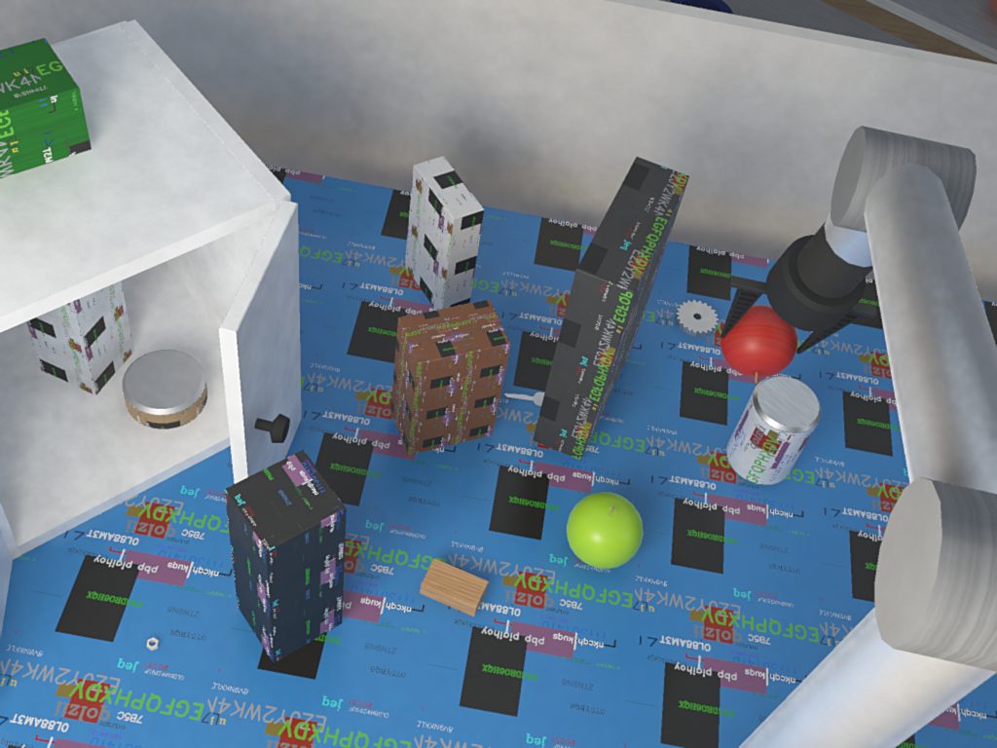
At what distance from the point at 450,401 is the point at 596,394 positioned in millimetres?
150

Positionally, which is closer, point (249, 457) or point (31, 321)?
point (249, 457)

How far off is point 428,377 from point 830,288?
41.1 cm

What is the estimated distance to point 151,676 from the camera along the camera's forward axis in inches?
43.63

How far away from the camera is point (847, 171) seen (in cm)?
87.2

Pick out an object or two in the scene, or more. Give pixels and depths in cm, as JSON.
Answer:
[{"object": "can", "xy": [773, 430], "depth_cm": 124.2}, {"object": "block", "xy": [454, 587], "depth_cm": 117.8}]

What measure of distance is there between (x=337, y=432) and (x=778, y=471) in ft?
1.575

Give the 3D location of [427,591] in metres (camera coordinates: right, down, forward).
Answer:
(-0.070, 0.215, 1.183)

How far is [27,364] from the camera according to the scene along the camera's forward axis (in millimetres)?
1282

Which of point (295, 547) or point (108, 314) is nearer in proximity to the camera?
point (295, 547)

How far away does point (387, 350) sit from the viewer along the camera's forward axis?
1374mm

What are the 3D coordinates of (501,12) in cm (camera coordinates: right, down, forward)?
(0.4, -42.3, 140.1)

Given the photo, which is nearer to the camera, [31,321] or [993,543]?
[993,543]

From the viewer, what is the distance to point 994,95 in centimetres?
139.6

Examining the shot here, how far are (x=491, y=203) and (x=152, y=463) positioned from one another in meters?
0.630

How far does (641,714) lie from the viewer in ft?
3.752

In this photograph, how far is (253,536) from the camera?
3.191ft

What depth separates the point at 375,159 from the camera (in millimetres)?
1609
